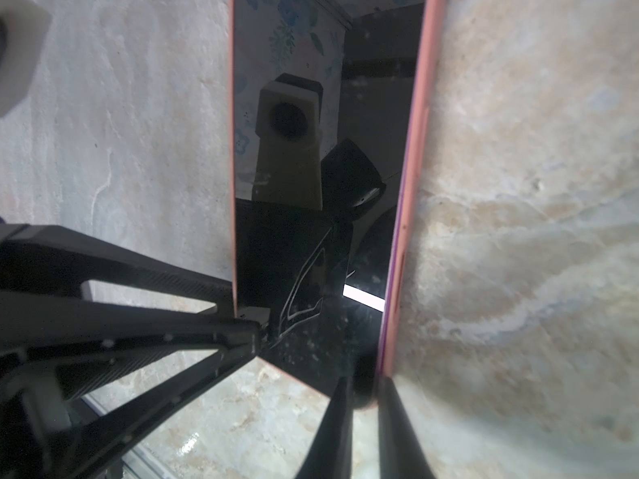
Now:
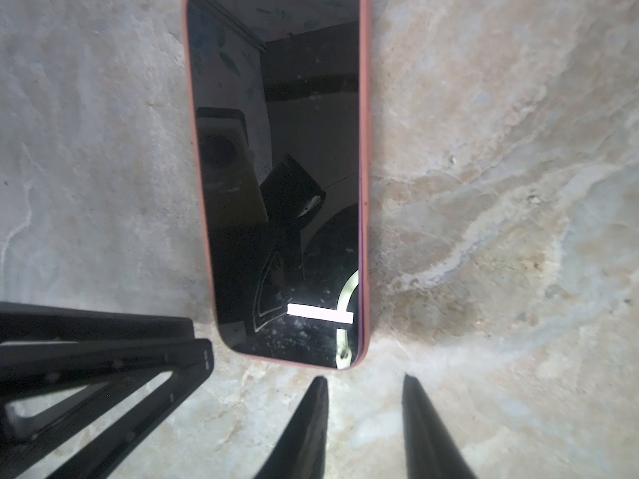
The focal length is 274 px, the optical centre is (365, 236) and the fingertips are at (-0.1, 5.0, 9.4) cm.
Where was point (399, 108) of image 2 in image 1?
[470, 105]
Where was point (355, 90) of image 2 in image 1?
[413, 76]
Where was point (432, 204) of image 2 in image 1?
[497, 241]
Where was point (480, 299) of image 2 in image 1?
[544, 380]
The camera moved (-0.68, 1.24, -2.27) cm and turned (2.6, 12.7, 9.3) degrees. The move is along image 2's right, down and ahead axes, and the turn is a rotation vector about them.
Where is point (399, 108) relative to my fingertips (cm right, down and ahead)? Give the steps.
Match in image 1: (470, 105)
Lens distortion: small, but non-square pixels can throw off triangulation
Estimated depth ≈ 10.7 cm
Right of the camera ≈ 1.3 cm
Down from the camera ≈ -4.7 cm
From the fingertips = (right, down, depth) - fingertips = (1.3, -4.7, 10.7) - (-0.1, 5.0, 9.4) = (1.4, -9.7, 1.3) cm
Is that point where the fingertips would close? no
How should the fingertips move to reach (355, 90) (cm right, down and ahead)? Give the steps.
Match in image 1: (413, 76)
Lens distortion: small
With the camera's turn undone = (413, 76) rotated by (-2.6, -12.7, -9.3) degrees = (327, 92)
Shift in x = 327 - 355 = -28 px
Pixels from centre = 327 - 365 = -38 px
Depth = (focal length · move right - pixels from centre · move ahead) / shift = (274 · (-0.68) - (-38) · (-2.27)) / (-28) = (-186.32 - 86.26) / (-28) = -272.58 / (-28) = 9.7 cm
Right of the camera ≈ -0.3 cm
Down from the camera ≈ -4.9 cm
From the fingertips = (right, down, depth) - fingertips = (-0.3, -4.9, 9.7) - (-0.1, 5.0, 9.4) = (-0.2, -9.9, 0.3) cm
Is that point where the fingertips would close? no
